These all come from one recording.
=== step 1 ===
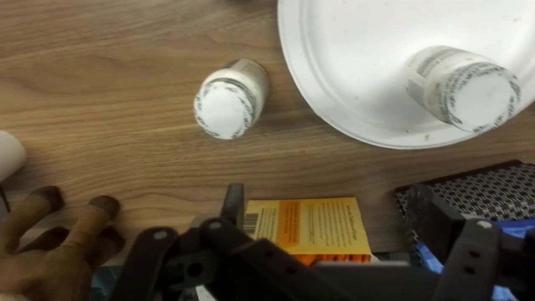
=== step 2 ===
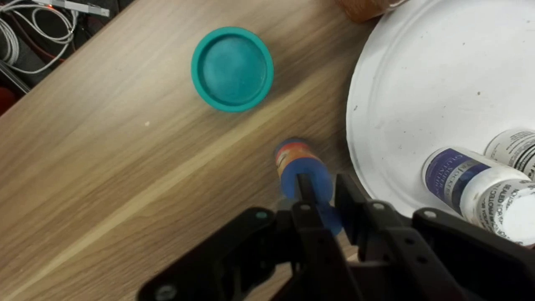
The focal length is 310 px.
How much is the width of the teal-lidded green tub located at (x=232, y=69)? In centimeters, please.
About 5.0 centimetres
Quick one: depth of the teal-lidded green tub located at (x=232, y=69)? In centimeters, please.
About 19.3 centimetres
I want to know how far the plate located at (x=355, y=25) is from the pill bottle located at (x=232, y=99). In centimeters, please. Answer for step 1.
About 12.5 centimetres
